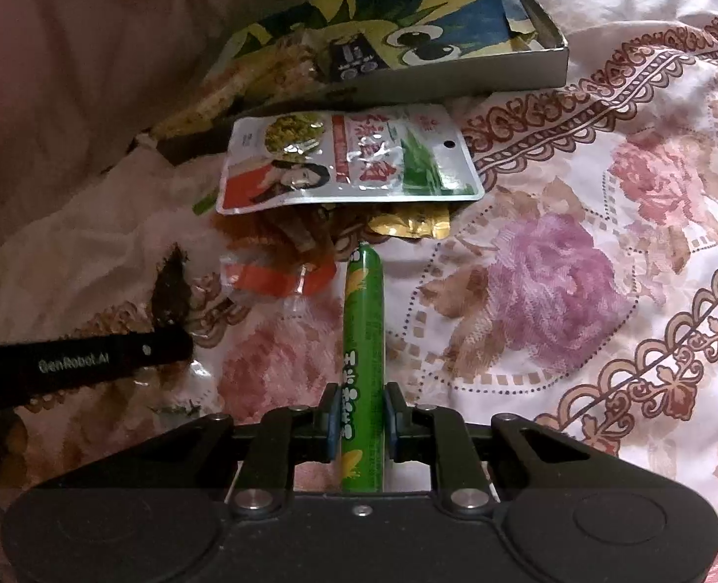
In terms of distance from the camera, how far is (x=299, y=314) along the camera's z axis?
201mm

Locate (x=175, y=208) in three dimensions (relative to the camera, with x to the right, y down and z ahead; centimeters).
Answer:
(-14.1, -6.5, 25.5)

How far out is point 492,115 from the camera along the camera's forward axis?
8.79 inches

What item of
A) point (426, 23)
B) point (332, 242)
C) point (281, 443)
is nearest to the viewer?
point (281, 443)

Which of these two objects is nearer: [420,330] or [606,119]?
[420,330]

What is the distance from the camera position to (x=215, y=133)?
26.4cm

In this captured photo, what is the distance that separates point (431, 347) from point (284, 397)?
80 mm

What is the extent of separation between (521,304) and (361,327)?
0.08m

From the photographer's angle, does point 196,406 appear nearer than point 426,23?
Yes

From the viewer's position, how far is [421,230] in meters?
0.20

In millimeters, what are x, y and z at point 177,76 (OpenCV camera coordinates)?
(-237, -282, 379)

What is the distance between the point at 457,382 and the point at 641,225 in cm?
15.3

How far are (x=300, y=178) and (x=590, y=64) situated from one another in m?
0.25

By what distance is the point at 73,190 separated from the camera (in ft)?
1.24

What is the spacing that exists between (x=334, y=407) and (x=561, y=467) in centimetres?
7.1

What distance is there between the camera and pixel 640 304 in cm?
15.4

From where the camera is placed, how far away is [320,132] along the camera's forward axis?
0.739ft

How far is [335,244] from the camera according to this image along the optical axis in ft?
0.68

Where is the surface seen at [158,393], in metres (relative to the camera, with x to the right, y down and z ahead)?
(-0.125, 0.062, 0.198)

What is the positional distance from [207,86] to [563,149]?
30.8 centimetres

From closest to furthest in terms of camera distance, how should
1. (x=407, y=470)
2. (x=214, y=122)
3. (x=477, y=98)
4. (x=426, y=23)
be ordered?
(x=407, y=470) < (x=477, y=98) < (x=214, y=122) < (x=426, y=23)

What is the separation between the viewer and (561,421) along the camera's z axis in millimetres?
146

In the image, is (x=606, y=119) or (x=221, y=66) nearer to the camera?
(x=606, y=119)
